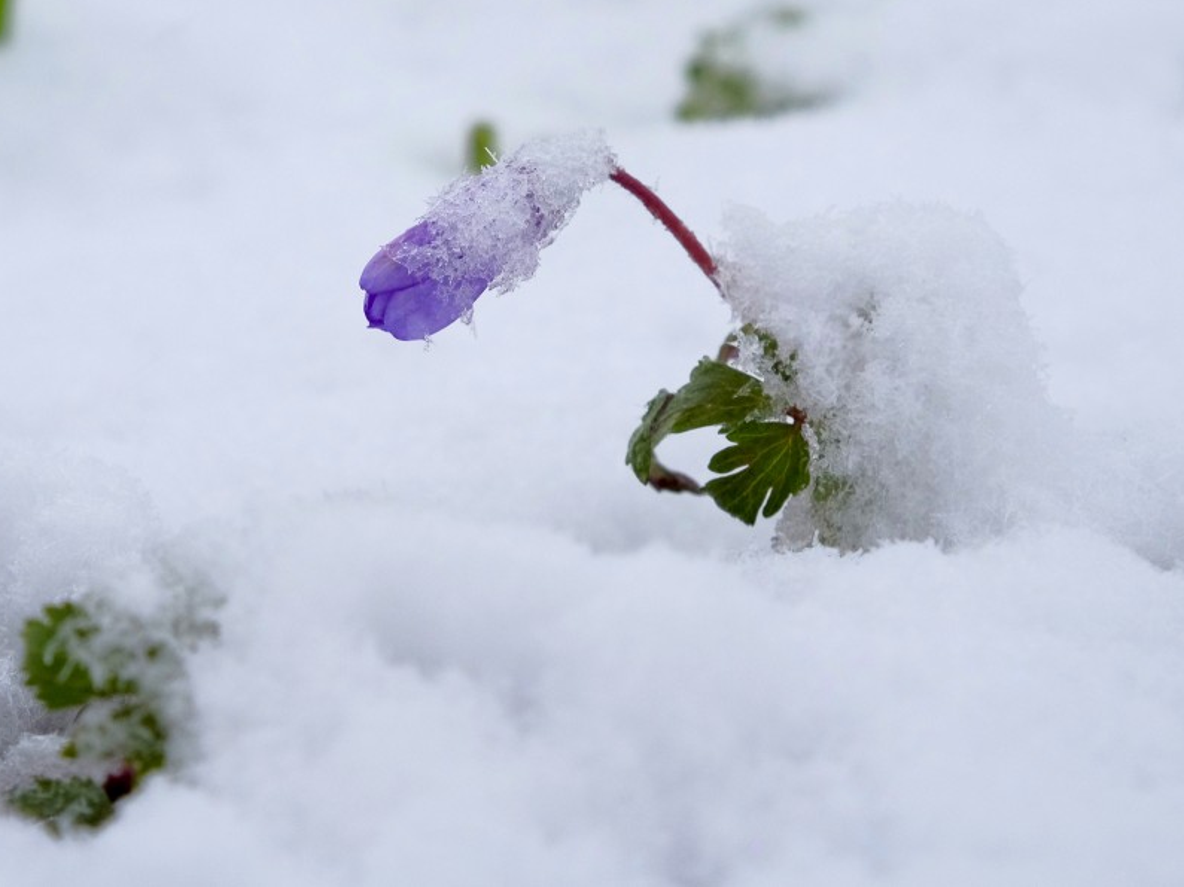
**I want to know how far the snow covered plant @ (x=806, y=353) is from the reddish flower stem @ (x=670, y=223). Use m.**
0.019 meters.

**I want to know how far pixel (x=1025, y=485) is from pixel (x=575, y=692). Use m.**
0.049 meters.

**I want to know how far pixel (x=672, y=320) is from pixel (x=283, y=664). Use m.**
0.103 meters.

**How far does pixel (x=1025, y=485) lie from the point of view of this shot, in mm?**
168 millimeters.

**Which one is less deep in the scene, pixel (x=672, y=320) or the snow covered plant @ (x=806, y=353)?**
The snow covered plant @ (x=806, y=353).

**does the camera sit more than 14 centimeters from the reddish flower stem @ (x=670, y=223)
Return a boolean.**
True

